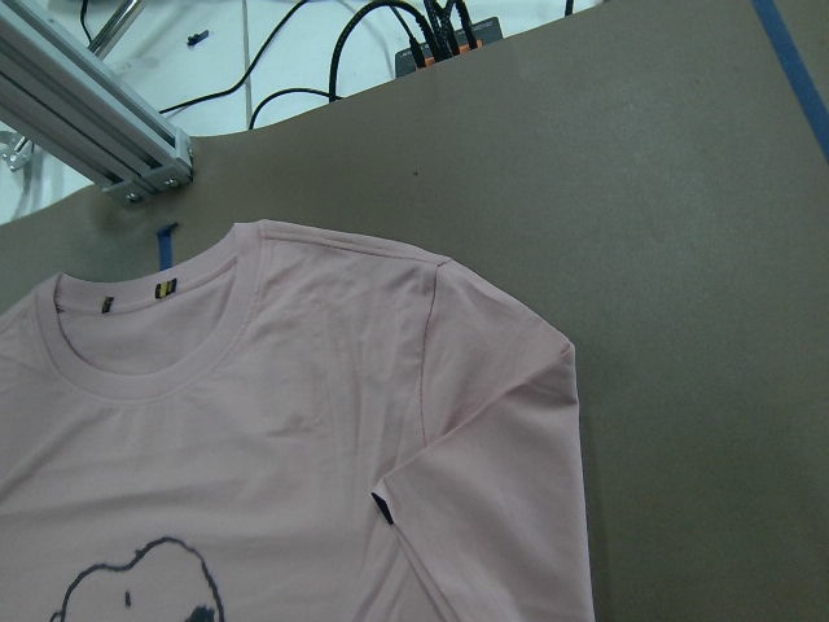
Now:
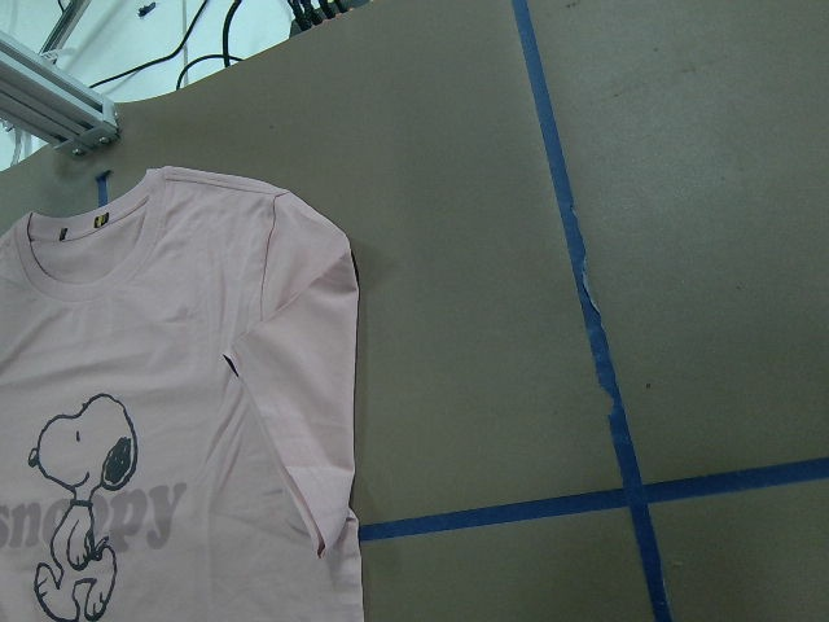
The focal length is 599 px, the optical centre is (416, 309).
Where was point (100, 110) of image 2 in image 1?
[172, 144]
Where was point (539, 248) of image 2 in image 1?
out of view
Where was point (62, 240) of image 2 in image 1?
[106, 313]
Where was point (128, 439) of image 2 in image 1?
[210, 611]
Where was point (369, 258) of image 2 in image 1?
[590, 357]
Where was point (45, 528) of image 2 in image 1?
out of view
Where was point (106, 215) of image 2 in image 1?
[174, 282]
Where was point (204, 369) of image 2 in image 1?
[332, 510]
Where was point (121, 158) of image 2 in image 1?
[192, 208]
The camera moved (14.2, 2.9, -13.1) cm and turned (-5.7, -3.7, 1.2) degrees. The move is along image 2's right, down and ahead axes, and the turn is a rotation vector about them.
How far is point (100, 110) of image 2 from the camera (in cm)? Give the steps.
In image 1: (172, 144)
Lens distortion: small
Without the rotation = (172, 144) rotated by (5.7, 3.7, -1.2) degrees = (205, 88)
Disparity in x = 205 - 100 = 105 px
Pixels from centre = 205 - 416 = -211 px
Depth = (focal length * move right - pixels from centre * move ahead) / disparity = (599 * 14.2 - (-211) * (-13.1)) / 105 = (8505.8 - 2764.1) / 105 = 5741.7 / 105 = 54.7 cm
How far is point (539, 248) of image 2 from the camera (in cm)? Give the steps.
In image 1: out of view, so can't triangulate
Depth ~ 38.5 cm
